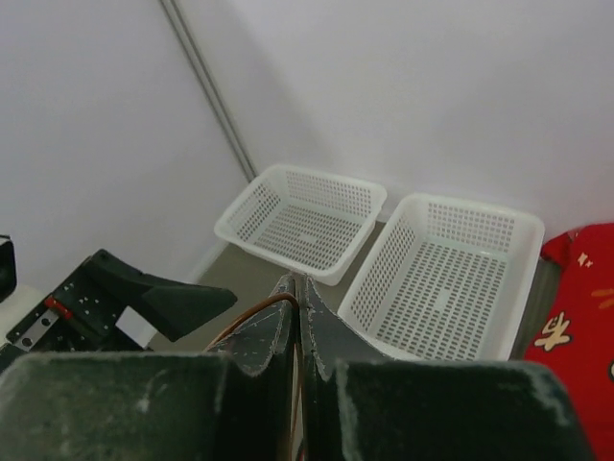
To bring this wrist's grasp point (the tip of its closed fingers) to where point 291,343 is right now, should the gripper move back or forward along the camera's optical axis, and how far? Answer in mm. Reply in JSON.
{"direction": "back", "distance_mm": 64}

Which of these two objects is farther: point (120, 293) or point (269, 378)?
point (120, 293)

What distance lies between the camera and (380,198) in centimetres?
80.9

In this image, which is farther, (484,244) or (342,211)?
(342,211)

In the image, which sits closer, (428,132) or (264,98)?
(428,132)

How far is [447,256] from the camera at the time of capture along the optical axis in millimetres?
781

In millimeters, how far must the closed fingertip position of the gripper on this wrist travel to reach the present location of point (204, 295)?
179

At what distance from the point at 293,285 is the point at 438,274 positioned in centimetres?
68.7

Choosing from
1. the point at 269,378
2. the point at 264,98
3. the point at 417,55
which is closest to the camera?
the point at 269,378

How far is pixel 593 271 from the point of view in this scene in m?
0.559

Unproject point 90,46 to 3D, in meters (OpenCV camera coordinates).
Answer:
(-0.393, -0.340, 0.675)

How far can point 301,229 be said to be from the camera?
950 millimetres

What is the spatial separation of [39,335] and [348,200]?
0.725 m

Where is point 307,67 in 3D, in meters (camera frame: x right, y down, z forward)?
(0.001, -0.323, 0.729)

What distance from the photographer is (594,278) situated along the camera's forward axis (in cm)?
55.0

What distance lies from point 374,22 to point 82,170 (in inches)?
23.38

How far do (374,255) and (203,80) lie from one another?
56.9 centimetres

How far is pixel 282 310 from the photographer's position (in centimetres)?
10.4

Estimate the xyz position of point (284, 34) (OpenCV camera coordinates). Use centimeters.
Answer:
(-4.2, -37.4, 70.0)

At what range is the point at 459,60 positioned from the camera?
0.573m

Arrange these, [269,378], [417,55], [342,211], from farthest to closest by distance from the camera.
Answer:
[342,211], [417,55], [269,378]

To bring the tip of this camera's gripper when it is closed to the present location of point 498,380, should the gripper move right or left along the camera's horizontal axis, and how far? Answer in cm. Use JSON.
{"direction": "right", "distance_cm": 2.1}

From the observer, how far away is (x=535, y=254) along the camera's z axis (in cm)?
62.3

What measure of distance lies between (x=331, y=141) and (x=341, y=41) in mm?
233

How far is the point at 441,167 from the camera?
73.8 centimetres

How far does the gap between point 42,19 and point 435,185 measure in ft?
2.504

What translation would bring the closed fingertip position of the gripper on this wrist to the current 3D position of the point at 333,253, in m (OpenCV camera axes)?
(0.065, 0.024, 0.721)
